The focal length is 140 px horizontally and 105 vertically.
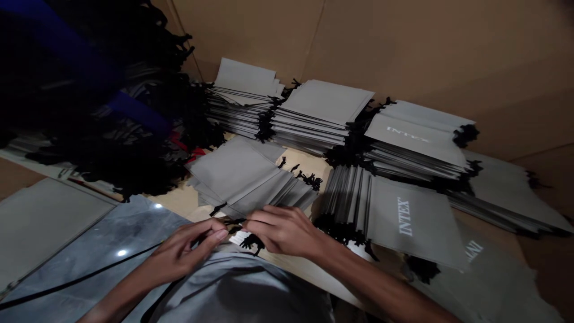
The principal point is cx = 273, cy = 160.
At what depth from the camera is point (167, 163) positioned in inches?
12.45

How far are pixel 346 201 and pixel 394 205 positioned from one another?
12.4 cm

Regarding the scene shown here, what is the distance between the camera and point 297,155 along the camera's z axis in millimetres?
422

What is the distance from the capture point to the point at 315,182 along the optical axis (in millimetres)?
346

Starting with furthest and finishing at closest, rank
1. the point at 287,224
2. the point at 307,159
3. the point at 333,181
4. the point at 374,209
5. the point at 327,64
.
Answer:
1. the point at 327,64
2. the point at 307,159
3. the point at 333,181
4. the point at 374,209
5. the point at 287,224

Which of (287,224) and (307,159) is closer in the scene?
(287,224)

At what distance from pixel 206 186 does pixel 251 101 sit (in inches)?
12.12

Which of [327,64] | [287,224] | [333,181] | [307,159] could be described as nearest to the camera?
[287,224]

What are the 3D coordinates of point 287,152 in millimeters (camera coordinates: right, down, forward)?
(42, -31, 426)

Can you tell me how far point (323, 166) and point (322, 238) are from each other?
235 mm

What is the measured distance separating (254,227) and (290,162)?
239 millimetres

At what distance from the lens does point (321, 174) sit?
1.281ft

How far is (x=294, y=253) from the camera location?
0.216 m

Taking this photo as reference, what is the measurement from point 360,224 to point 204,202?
315mm

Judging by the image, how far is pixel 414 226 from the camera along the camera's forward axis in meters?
0.278

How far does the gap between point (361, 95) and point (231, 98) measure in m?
0.329

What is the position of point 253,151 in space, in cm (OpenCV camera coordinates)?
(-5.8, -3.2, 39.2)

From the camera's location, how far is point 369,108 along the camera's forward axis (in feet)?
1.342

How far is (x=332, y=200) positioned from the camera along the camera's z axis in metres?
0.303

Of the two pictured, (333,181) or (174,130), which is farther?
(333,181)

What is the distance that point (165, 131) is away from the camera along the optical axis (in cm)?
26.1

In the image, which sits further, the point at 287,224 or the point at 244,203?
the point at 244,203

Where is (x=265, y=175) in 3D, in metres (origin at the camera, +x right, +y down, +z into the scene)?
(-0.020, 0.051, 0.350)
